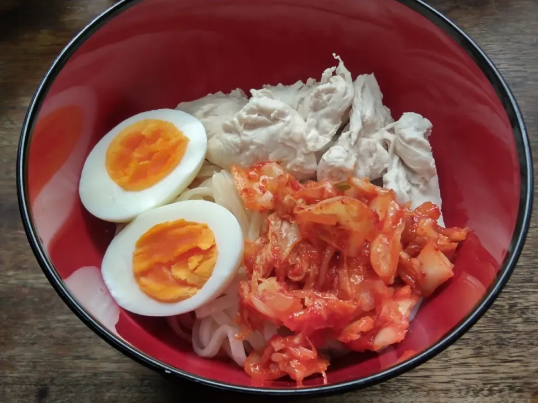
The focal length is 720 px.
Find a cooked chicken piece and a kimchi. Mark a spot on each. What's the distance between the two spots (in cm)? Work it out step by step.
Cooked chicken piece: at (413, 162), depth ≈ 28.6 cm
Kimchi: at (334, 268), depth ≈ 26.4 cm
Offset across the image ≈ 5.2 cm
Depth offset = 28.6 - 26.4 = 2.2 cm
Straight-line distance = sqrt(offset across the image^2 + depth offset^2) = sqrt(5.2^2 + 2.2^2) = 5.6 cm
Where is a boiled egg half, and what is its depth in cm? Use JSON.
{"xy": [174, 258], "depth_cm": 26.8}
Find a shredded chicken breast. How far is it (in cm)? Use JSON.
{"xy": [215, 109], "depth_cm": 30.5}
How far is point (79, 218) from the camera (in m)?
0.281
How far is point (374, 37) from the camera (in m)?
0.293
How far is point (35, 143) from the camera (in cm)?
26.5
